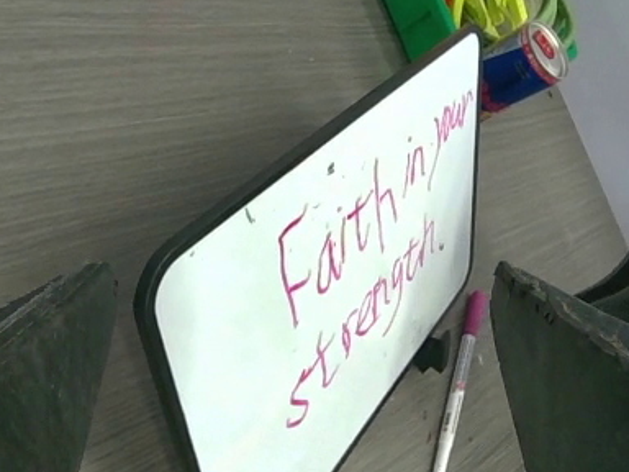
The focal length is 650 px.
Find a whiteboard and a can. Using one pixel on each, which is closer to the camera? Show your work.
Whiteboard: pixel (287, 310), depth ≈ 28.7 cm
Can: pixel (523, 64), depth ≈ 48.5 cm
Comparison: 28.7 < 48.5
Closer to the camera: whiteboard
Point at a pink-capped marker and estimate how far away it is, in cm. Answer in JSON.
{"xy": [475, 302], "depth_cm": 54.2}
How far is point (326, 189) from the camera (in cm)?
29.4
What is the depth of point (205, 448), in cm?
25.8
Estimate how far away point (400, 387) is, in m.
0.458
